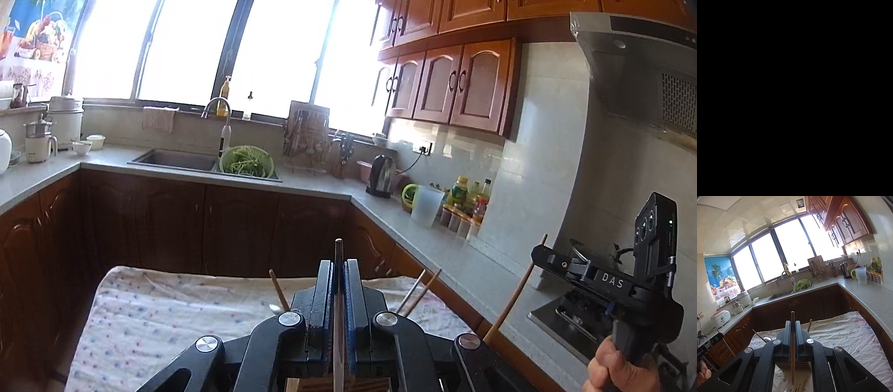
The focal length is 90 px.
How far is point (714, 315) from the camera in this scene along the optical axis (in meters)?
0.933

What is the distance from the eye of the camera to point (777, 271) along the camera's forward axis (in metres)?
2.014

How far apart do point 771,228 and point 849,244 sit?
5.421 ft

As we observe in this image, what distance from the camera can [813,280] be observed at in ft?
5.498

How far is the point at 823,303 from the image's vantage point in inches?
49.69

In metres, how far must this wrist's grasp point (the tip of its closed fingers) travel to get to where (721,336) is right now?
0.202

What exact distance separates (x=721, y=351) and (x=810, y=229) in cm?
255.5

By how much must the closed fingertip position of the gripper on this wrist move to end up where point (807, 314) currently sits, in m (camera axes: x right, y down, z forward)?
(0.188, 0.266, 1.229)

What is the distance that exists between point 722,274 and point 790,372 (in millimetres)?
2320

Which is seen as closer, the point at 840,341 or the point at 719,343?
the point at 840,341

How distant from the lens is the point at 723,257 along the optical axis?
68.67 inches

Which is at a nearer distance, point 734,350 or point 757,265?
point 734,350

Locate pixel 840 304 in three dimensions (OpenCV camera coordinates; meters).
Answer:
(0.656, 0.146, 1.211)

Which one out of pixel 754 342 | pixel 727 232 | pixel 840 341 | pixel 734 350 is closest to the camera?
pixel 840 341

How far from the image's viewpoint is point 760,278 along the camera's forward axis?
2104mm

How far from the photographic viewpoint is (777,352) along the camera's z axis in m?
0.066

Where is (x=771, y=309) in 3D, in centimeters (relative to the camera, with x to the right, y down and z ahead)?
(-36.9, 23.9, 143.0)

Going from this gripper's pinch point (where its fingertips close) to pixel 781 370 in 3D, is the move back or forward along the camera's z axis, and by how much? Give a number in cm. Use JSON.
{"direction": "forward", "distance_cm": 18.3}

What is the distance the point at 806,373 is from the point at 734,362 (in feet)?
1.195

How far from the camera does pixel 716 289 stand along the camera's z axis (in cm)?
141.4

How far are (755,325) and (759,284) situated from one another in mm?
1048

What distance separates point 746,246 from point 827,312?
2.317 meters

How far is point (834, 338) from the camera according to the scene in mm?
403

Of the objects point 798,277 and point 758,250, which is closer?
point 798,277

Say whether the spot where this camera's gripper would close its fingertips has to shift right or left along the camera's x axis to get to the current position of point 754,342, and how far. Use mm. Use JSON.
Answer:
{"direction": "left", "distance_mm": 303}

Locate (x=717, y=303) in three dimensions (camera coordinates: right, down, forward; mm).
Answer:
(-1471, 156, 1298)

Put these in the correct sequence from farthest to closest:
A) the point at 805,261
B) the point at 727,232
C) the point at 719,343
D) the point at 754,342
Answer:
1. the point at 805,261
2. the point at 727,232
3. the point at 719,343
4. the point at 754,342
